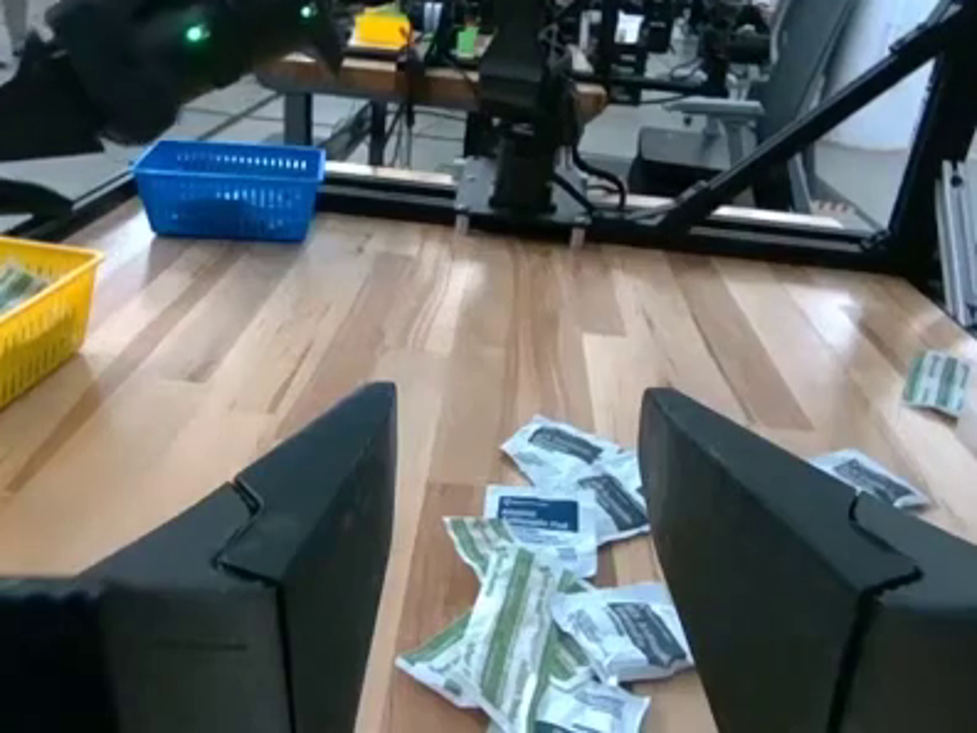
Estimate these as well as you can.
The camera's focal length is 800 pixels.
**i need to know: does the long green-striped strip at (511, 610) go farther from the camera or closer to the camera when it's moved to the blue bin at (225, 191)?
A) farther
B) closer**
A) farther

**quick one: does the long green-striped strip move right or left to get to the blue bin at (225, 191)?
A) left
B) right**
A) left

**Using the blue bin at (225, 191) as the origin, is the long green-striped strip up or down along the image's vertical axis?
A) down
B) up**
A) down

